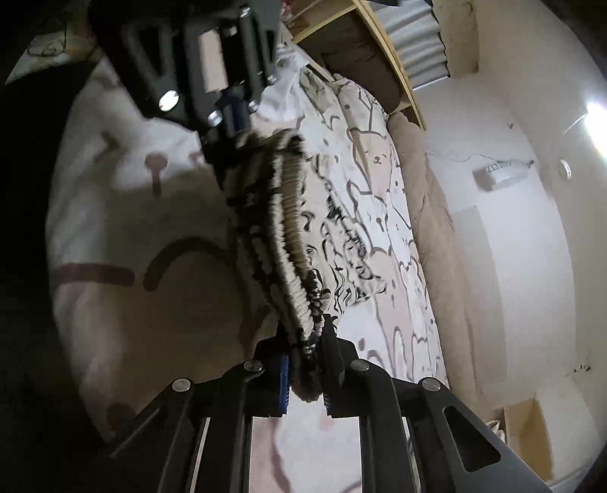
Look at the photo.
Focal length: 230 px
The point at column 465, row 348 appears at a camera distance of 35.9 inches.
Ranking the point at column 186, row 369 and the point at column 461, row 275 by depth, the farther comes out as the point at column 461, row 275.
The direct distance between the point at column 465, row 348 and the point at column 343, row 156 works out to 41.5 inches.
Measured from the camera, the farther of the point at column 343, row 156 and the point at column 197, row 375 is the point at column 343, row 156.
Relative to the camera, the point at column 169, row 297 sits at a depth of 5.3 inches.
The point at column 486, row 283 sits 41.8 inches from the camera.
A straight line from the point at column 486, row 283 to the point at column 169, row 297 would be 57.9 inches long.
